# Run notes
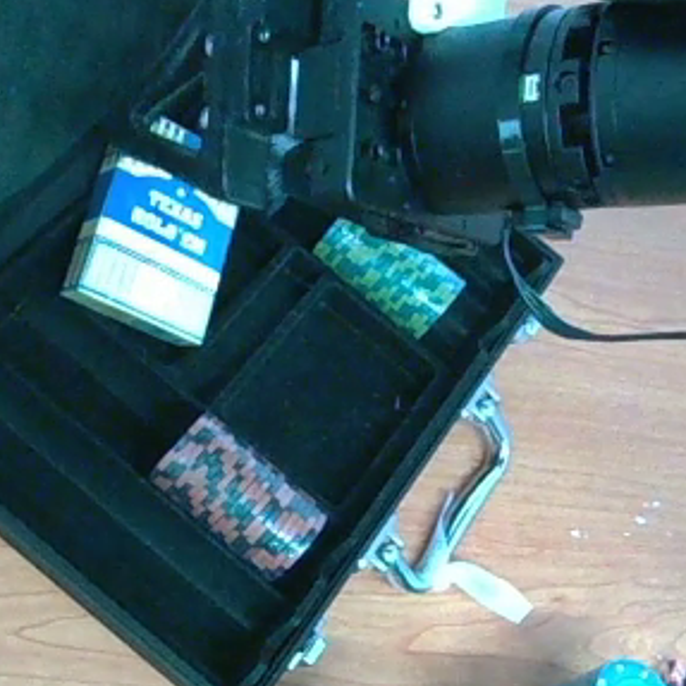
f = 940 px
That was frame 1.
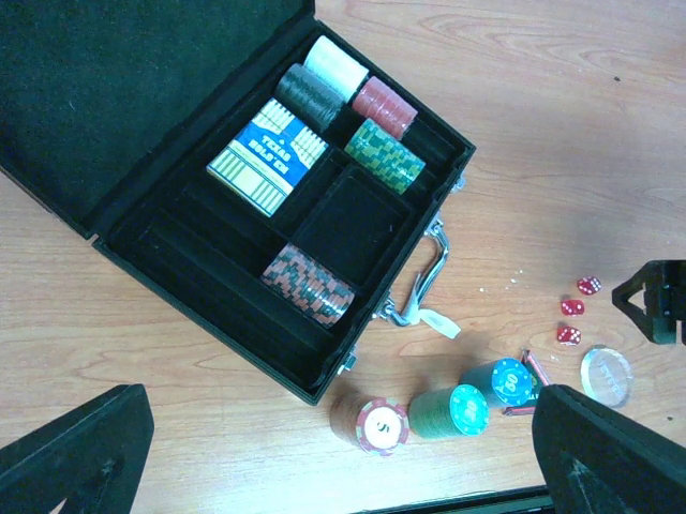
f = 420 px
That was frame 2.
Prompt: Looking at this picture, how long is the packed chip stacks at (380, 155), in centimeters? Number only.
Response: 6.8

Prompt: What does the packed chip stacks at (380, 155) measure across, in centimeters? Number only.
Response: 3.6

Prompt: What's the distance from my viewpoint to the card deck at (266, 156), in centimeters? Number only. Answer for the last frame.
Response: 35.5

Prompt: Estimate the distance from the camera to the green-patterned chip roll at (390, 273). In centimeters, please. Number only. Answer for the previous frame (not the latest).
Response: 44.9

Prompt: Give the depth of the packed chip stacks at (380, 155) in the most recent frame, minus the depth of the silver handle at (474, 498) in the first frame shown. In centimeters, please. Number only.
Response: -8.1

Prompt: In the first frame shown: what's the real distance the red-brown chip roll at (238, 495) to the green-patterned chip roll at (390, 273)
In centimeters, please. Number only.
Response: 13.8

